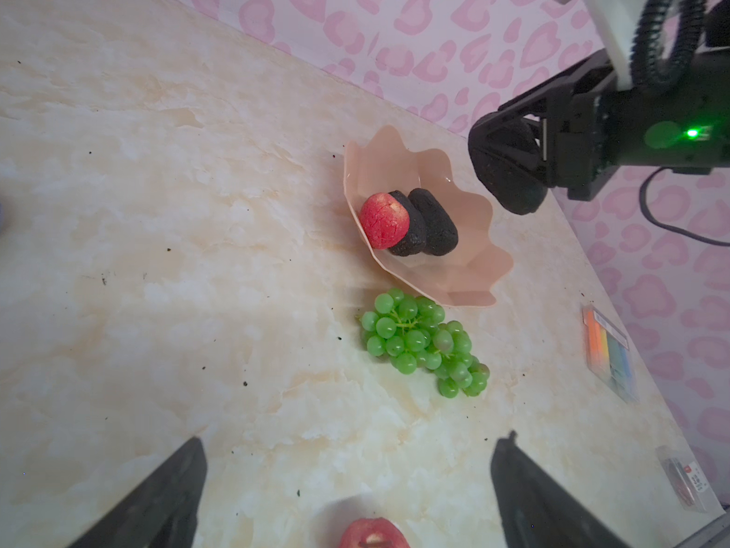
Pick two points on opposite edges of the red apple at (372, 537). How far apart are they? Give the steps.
Actual size ≈ 4.3 cm
Edge pixels: (341, 537), (404, 537)
Size in the image = 404 - 341 = 63 px
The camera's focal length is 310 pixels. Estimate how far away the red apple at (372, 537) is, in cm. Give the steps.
Distance = focal length * actual size / size in the image = 310 * 4.3 / 63 = 21.2 cm
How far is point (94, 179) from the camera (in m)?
0.270
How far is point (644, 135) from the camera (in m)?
0.184
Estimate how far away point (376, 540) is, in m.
0.211
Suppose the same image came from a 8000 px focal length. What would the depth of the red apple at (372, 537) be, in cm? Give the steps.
Distance = focal length * actual size / size in the image = 8000 * 4.3 / 63 = 546.0 cm
